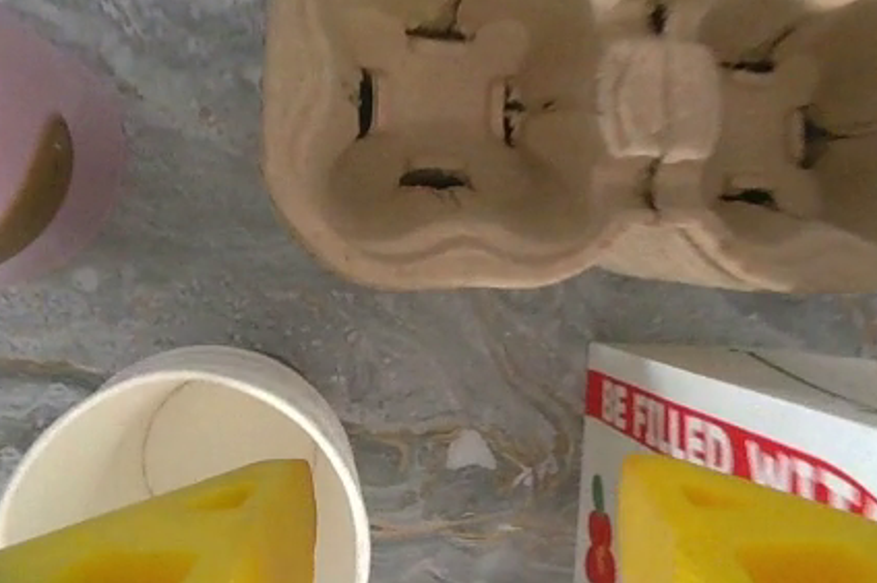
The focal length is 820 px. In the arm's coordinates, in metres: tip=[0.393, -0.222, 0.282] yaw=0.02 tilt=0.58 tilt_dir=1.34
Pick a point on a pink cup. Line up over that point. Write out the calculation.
Pink cup: at (38, 116)
Going straight down, the gripper lands at: (366, 343)
Error right in the picture ≈ -0.104 m
Error up in the picture ≈ 0.075 m
Picture right, in the arm's axes = (cos(yaw), sin(yaw)) = (cos(0.02), sin(0.02)) = (1.000, 0.020)
Picture up, in the arm's axes = (-sin(yaw), cos(yaw)) = (-0.020, 1.000)
Move = error right × picture right + error up × picture up = -0.104 × (1.000, 0.020) + 0.075 × (-0.020, 1.000) = (-0.105, 0.073) m
Target = tip + move = (0.393, -0.222) + (-0.105, 0.073) = (0.288, -0.149) m
Distance to move = √((-0.105)² + 0.073²) = 0.128 m
Lined up to begin with (within 0.02 m)? 0.128 ≥ 0.02, so no
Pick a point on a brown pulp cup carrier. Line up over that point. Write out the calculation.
Brown pulp cup carrier: at (503, 106)
Going straight down, the gripper lands at: (366, 343)
Error right in the picture ≈ 0.038 m
Error up in the picture ≈ 0.080 m
Picture right, in the arm's axes = (cos(yaw), sin(yaw)) = (cos(0.02), sin(0.02)) = (1.000, 0.020)
Picture up, in the arm's axes = (-sin(yaw), cos(yaw)) = (-0.020, 1.000)
Move = error right × picture right + error up × picture up = 0.038 × (1.000, 0.020) + 0.080 × (-0.020, 1.000) = (0.036, 0.081) m
Target = tip + move = (0.393, -0.222) + (0.036, 0.081) = (0.429, -0.141) m
Distance to move = √(0.036² + 0.081²) = 0.089 m
Lined up to begin with (within 0.02 m)? 0.089 ≥ 0.02, so no
